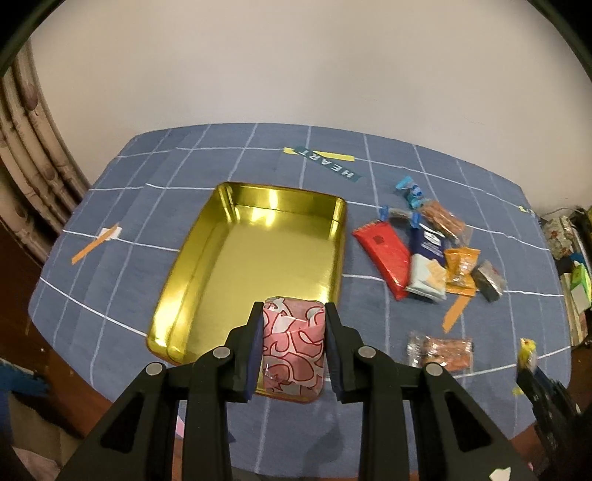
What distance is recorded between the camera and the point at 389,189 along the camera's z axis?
14.14 inches

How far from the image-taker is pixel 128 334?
22.2 centimetres

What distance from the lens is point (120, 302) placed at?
9.59 inches

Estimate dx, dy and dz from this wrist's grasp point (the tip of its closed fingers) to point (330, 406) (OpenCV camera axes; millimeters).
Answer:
(37, 124, 63)

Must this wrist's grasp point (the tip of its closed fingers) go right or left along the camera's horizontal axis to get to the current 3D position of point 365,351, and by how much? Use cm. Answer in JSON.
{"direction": "right", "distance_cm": 2.7}

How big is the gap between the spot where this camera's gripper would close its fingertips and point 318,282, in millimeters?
141

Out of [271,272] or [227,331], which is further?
[271,272]

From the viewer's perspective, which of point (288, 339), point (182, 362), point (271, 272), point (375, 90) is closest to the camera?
point (288, 339)

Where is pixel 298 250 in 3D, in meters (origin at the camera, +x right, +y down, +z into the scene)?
(0.004, -0.001, 0.291)

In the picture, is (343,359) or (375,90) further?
(375,90)

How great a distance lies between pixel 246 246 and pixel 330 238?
0.112m

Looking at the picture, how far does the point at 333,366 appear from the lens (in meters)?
0.084

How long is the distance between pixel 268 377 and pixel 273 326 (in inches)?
1.04

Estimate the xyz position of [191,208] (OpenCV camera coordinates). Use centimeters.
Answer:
(-16.5, -6.9, 33.2)

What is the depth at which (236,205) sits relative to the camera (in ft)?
1.054

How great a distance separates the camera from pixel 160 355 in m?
0.184

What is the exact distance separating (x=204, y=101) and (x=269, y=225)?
38.9cm

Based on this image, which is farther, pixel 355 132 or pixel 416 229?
pixel 355 132

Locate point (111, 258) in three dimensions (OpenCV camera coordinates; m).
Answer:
(-0.291, 0.011, 0.275)

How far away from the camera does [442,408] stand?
0.045 meters

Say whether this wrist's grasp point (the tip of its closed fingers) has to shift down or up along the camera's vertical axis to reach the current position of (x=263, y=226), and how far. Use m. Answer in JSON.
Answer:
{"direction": "up", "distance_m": 0.069}

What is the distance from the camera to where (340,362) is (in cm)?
7.5

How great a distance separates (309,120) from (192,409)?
0.537m

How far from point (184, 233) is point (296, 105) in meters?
0.360

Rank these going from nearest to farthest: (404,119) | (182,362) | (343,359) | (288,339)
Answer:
1. (343,359)
2. (288,339)
3. (182,362)
4. (404,119)

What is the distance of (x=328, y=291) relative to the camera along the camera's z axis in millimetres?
262

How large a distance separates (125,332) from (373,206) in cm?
40.2
